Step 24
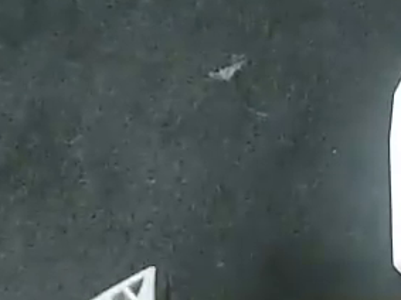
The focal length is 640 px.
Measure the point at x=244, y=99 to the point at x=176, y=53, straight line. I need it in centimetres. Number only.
2.2
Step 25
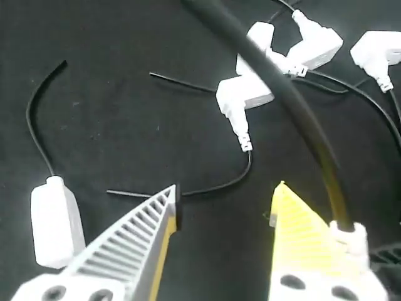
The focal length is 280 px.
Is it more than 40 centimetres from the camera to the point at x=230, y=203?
no
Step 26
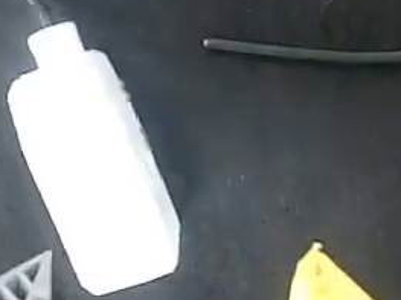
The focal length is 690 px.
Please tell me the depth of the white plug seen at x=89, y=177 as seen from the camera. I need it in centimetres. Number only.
13.5
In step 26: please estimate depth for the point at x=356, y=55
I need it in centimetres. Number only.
16.1
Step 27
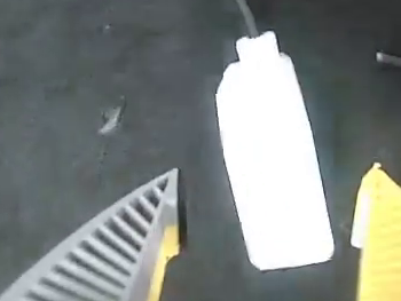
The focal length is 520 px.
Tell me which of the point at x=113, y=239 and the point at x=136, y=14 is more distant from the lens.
point at x=136, y=14
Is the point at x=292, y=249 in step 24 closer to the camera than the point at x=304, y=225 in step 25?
no
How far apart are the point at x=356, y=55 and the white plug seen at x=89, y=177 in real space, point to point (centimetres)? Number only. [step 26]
6.6
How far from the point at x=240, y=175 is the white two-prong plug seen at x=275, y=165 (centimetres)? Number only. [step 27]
0.8
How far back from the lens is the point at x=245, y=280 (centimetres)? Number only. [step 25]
19.1
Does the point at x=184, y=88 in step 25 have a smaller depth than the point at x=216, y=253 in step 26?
no
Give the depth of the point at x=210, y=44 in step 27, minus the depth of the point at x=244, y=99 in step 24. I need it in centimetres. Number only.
-3.2
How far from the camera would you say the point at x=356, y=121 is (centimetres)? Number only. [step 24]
16.4
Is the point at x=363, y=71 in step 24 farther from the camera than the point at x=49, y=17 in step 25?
no
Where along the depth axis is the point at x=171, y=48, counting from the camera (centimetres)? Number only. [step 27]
13.5
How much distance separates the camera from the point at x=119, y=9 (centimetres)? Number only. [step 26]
15.5
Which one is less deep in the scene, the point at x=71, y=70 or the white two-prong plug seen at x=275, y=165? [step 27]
white two-prong plug seen at x=275, y=165
